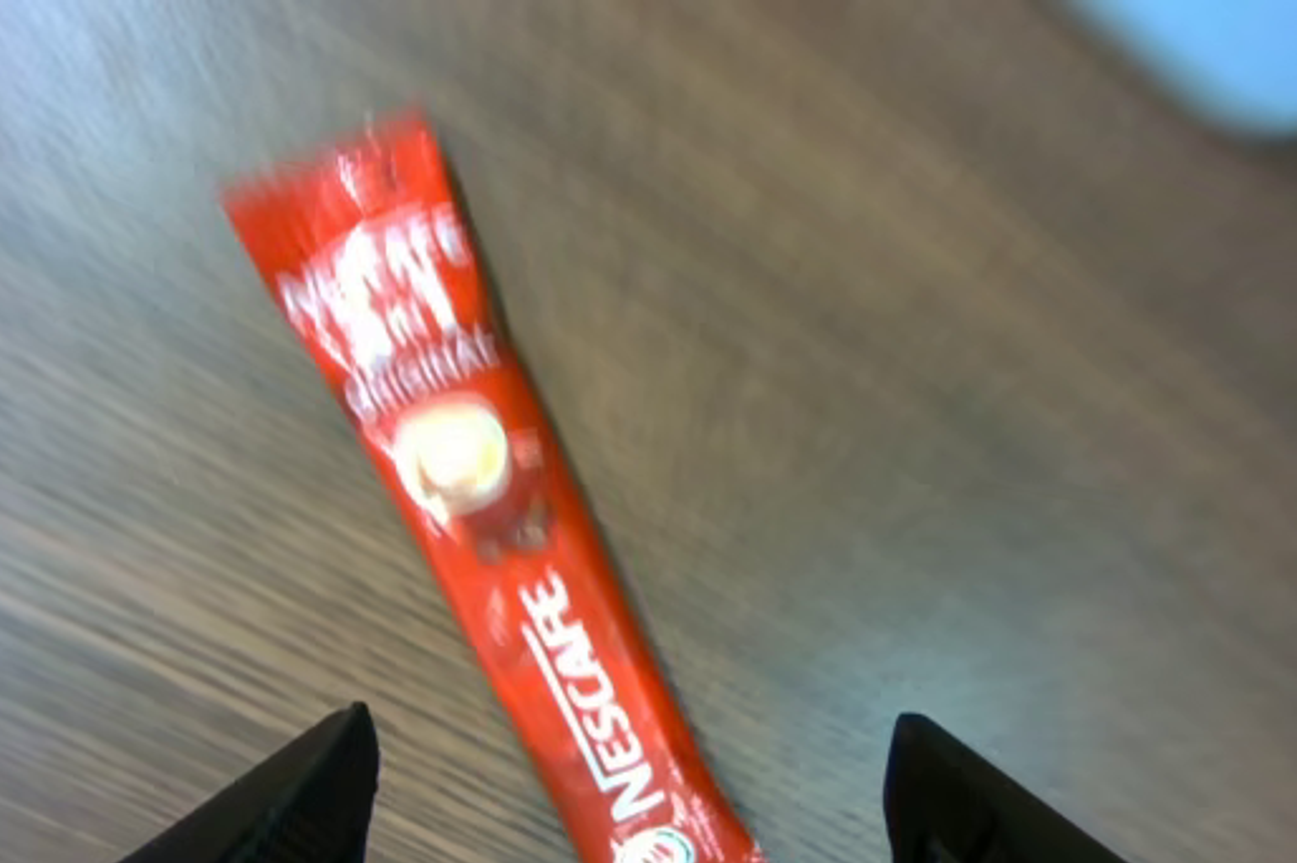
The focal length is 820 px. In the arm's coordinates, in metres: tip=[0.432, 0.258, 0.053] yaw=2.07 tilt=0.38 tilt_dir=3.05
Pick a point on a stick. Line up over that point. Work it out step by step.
Stick: pixel (500, 606)
Spot straight below the gripper: (564, 607)
Error right in the image ≈ -0.011 m
Error up in the image ≈ 0.000 m
Image right, in the arm's axes = (cos(yaw), sin(yaw)) = (cos(2.07), sin(2.07)) = (-0.479, 0.878)
Image up, in the arm's axes = (-sin(yaw), cos(yaw)) = (-0.878, -0.479)
Move = error right * image right + error up * image up = -0.011 * (-0.479, 0.878) + 0.000 * (-0.878, -0.479) = (0.005, -0.010) m
Goal = tip + move = (0.432, 0.258) + (0.005, -0.010) = (0.437, 0.248) m
Length of the move = sqrt(0.005^2 + (-0.010)^2) = 0.011 m
Lined up before the move (within 0.02 m)? 0.011 < 0.02, so yes
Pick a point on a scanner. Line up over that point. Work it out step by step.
Scanner: pixel (1283, 51)
Spot straight below the gripper: (564, 607)
Error right in the image ≈ 0.151 m
Error up in the image ≈ 0.109 m
Image right, in the arm's axes = (cos(yaw), sin(yaw)) = (cos(2.07), sin(2.07)) = (-0.479, 0.878)
Image up, in the arm's axes = (-sin(yaw), cos(yaw)) = (-0.878, -0.479)
Move = error right * image right + error up * image up = 0.151 * (-0.479, 0.878) + 0.109 * (-0.878, -0.479) = (-0.168, 0.080) m
Goal = tip + move = (0.432, 0.258) + (-0.168, 0.080) = (0.264, 0.338) m
Length of the move = sqrt((-0.168)^2 + 0.080^2) = 0.186 m
Lined up before the move (within 0.02 m)? 0.186 >= 0.02, so no
